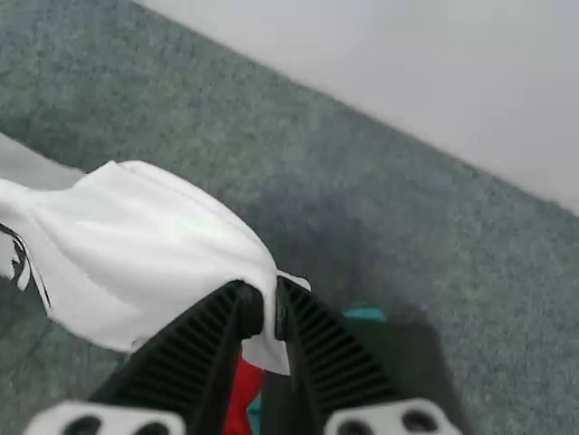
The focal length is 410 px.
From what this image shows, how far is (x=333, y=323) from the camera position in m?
0.109

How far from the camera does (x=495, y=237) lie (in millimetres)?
508

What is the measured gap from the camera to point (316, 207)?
0.427 meters

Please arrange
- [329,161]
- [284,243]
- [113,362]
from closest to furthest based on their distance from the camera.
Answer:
[113,362], [284,243], [329,161]

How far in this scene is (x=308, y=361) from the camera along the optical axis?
9.5 cm

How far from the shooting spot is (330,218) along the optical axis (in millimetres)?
429

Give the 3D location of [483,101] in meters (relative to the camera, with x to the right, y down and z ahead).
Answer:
(0.205, -0.128, 0.454)

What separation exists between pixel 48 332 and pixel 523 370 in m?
0.471

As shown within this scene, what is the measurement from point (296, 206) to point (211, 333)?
0.322m

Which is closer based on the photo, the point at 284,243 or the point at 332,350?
the point at 332,350

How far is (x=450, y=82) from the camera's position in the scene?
0.441 meters

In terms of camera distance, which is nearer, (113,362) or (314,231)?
(113,362)

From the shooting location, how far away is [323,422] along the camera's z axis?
0.254ft

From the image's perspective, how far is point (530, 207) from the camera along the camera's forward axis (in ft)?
1.806

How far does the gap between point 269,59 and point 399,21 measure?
0.484ft

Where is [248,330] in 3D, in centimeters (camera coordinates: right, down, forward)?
(-1.5, 3.4, 12.3)

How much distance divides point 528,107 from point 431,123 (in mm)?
104

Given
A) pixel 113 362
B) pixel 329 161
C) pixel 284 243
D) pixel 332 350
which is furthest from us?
pixel 329 161

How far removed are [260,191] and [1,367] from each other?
0.818 ft

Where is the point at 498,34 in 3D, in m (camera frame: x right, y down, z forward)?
(0.187, -0.170, 0.381)

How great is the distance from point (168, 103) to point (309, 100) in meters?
0.158

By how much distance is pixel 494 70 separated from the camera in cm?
41.6

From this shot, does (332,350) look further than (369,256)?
No
